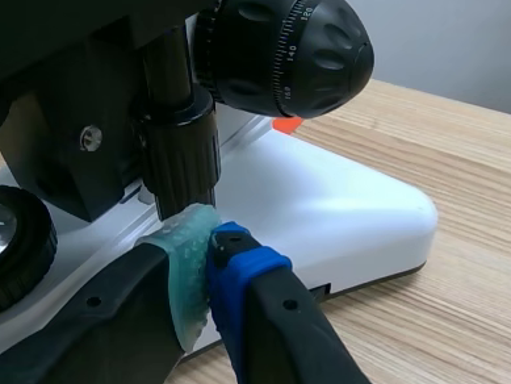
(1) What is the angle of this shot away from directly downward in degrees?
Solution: 50 degrees.
